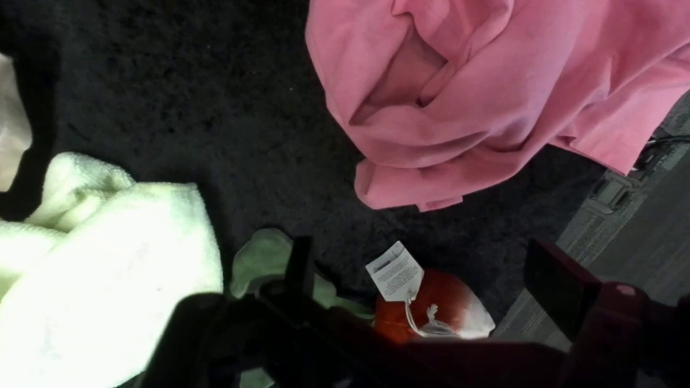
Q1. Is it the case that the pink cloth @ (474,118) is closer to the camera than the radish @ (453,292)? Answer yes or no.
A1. yes

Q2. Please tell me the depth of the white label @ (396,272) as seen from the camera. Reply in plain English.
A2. 27.8 cm from the camera.

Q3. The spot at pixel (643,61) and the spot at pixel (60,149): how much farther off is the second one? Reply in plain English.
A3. The spot at pixel (60,149) is 4.3 cm farther back.

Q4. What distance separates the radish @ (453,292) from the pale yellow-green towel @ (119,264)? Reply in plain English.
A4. It's about 20.9 cm.

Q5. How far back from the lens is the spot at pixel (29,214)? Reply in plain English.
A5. Somewhere near 29.0 cm.

